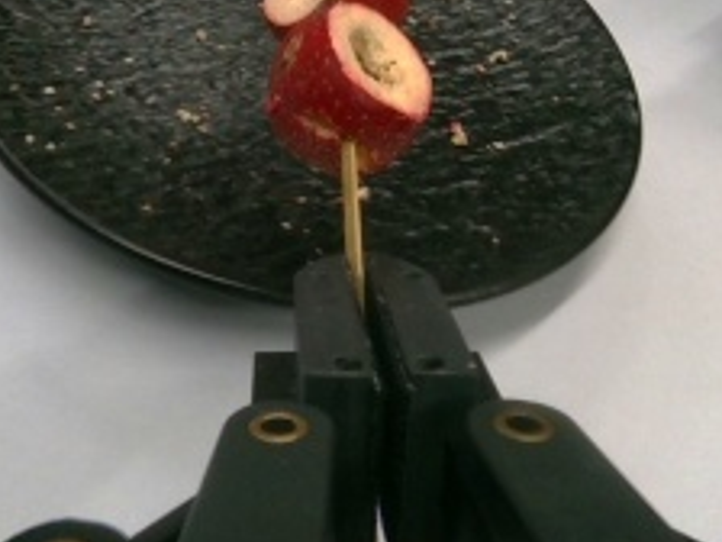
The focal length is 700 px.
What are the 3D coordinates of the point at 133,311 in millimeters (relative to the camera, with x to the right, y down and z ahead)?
(-56, 10, 167)

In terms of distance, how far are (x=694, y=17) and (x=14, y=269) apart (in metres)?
0.30

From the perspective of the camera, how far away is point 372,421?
80 millimetres

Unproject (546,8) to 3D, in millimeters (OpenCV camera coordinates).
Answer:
(65, -94, 258)

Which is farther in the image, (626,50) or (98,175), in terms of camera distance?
(626,50)

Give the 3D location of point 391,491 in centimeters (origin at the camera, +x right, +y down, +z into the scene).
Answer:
(0.3, 2.6, 8.4)

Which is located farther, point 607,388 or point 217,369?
point 607,388

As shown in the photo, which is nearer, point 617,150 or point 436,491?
point 436,491

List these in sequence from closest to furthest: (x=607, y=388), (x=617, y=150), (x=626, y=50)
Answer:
1. (x=607, y=388)
2. (x=617, y=150)
3. (x=626, y=50)

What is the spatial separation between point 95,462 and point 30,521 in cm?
1.7

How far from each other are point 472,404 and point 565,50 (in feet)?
0.66

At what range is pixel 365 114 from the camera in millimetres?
109

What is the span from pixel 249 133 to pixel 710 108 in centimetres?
18.7

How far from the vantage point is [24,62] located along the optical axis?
17.8 centimetres

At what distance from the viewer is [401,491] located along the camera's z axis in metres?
0.08

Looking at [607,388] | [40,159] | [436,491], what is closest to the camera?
[436,491]

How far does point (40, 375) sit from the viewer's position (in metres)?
0.15

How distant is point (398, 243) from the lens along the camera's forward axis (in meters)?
0.18

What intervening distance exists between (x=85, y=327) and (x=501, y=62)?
0.16 meters

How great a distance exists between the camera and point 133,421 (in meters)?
0.15

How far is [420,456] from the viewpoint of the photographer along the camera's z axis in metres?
0.08

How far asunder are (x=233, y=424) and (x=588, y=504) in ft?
0.11

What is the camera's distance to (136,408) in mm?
153
